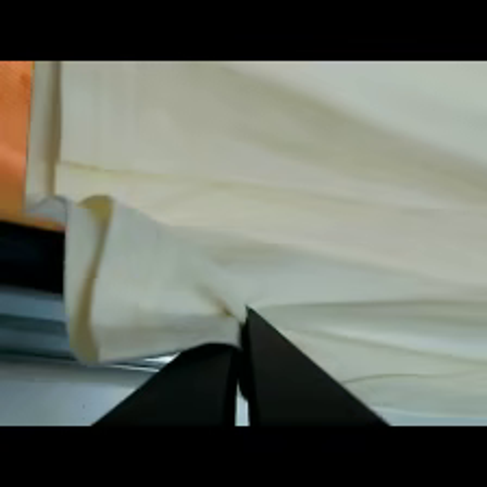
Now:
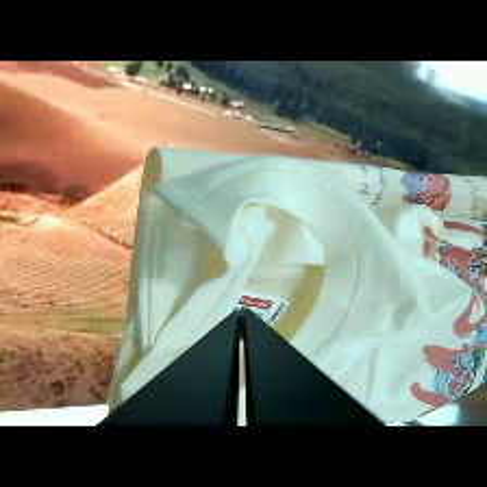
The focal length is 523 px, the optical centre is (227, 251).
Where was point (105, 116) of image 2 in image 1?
out of view
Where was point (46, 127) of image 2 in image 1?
out of view
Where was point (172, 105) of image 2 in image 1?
out of view
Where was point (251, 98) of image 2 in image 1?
out of view
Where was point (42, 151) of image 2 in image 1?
out of view
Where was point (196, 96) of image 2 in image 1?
out of view
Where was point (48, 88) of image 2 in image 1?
out of view
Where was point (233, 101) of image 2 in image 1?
out of view
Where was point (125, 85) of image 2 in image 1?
out of view
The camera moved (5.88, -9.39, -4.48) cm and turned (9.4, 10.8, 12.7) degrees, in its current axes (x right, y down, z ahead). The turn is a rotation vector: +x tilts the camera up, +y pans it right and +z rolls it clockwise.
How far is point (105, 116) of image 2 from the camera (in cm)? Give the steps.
Same point in image 1: out of view, so can't triangulate
Depth ≈ 26.1 cm
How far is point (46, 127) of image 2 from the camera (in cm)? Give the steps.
Same point in image 1: out of view, so can't triangulate
Depth ≈ 24.9 cm
